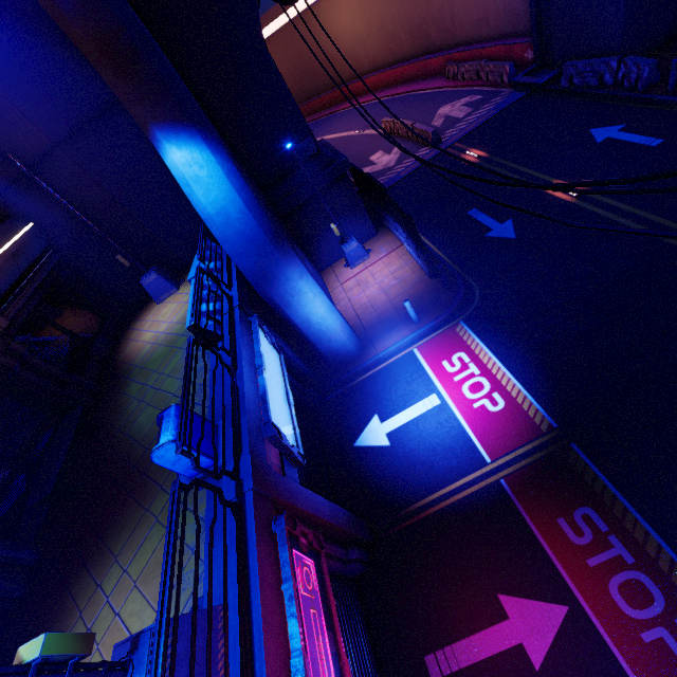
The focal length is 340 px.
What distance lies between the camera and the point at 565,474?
743 cm

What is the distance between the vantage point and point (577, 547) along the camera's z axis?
6.65 metres

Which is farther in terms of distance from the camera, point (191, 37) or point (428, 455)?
point (191, 37)

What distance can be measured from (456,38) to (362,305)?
22558 mm

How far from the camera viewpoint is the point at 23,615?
257 inches

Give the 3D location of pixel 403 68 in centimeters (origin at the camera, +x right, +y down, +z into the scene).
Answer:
(535, -2224, 2786)

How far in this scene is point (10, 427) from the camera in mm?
8742

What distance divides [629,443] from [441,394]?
4271mm

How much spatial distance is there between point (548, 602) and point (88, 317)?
16279 millimetres

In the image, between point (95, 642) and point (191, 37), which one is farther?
point (191, 37)

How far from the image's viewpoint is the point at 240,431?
20.1 ft

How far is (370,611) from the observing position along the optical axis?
7.67 meters

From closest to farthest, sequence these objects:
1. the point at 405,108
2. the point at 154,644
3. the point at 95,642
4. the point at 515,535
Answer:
1. the point at 154,644
2. the point at 95,642
3. the point at 515,535
4. the point at 405,108

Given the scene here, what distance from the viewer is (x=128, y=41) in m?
7.90

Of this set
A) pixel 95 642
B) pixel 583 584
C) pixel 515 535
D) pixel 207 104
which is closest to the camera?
pixel 95 642

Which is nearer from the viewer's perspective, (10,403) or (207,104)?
(10,403)

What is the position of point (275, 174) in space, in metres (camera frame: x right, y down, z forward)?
(-2.62, -6.85, 14.10)

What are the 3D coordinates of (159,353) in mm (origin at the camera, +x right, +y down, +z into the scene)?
(-5562, 476, 10500)

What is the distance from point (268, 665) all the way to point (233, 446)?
2.93 m

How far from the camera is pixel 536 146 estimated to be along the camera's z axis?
1488cm

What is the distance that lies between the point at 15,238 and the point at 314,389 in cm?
1060

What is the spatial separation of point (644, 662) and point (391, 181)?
2002 centimetres

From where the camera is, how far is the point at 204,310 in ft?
30.6
